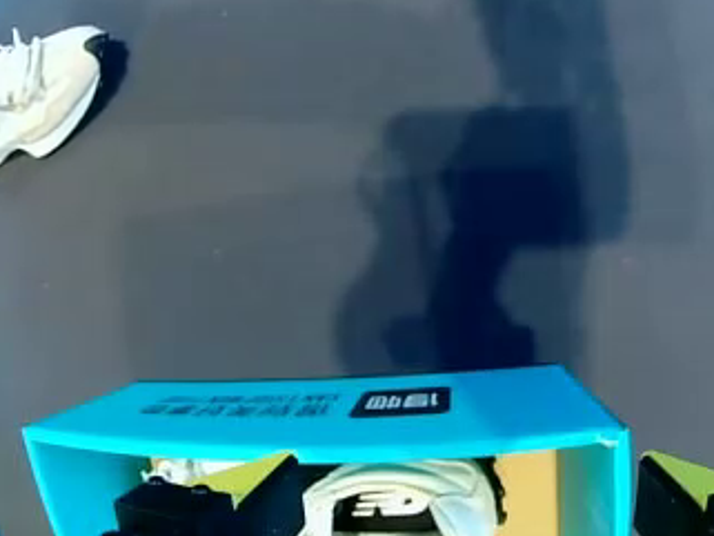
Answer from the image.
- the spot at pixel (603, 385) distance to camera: 12.1 inches
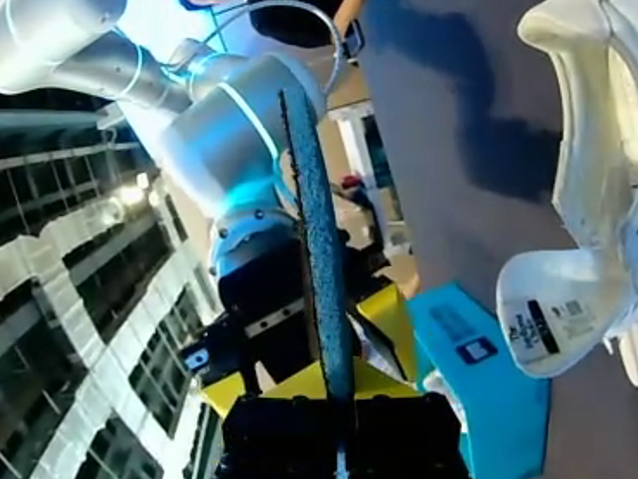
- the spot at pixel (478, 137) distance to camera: 17.8 inches
